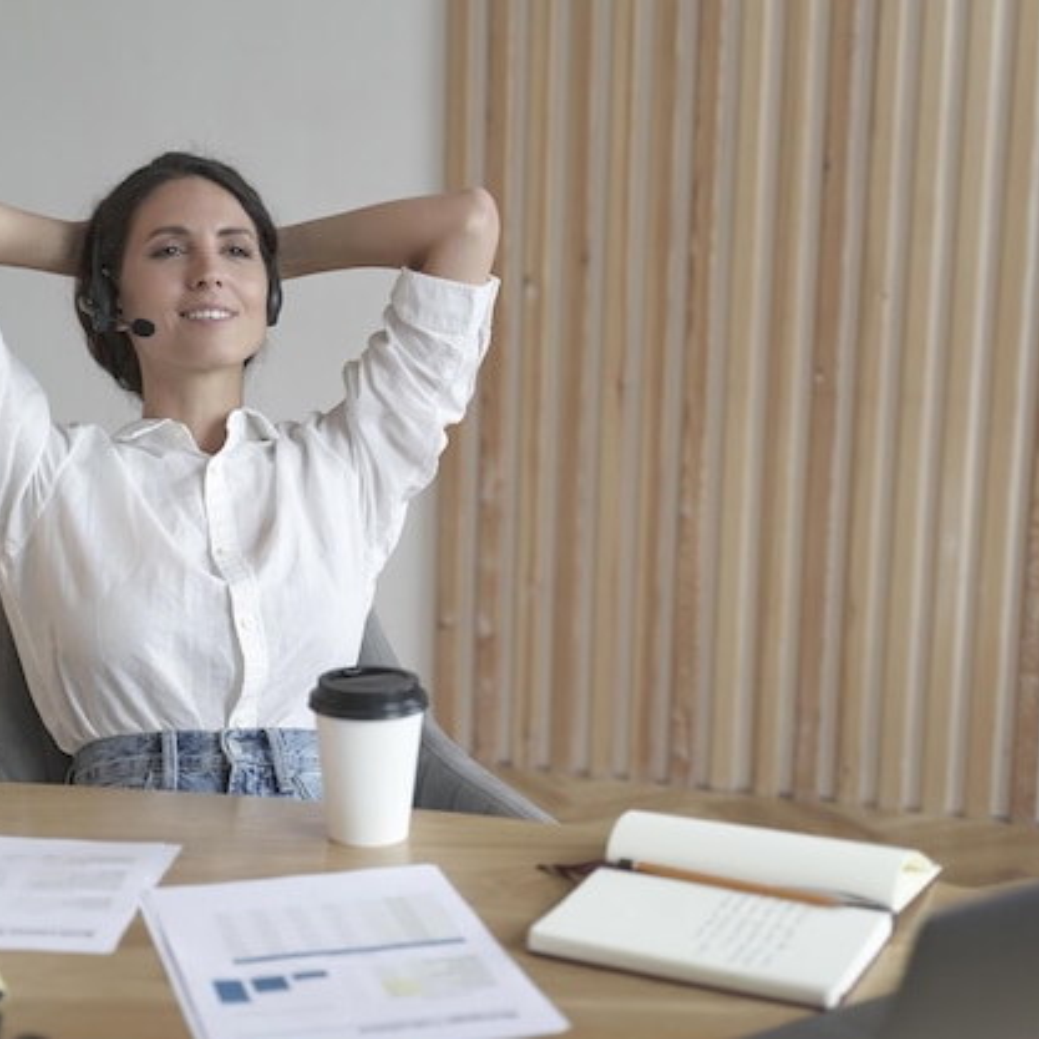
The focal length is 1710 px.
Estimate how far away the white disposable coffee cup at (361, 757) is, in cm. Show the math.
Edges: (370, 666), (370, 849)
Actual span: about 14.9 cm
Span in pixels = 849 - 666 = 183 px
Depth = focal length * actual span / span in pixels = 1710 * 14.9 / 183 = 139.2 cm
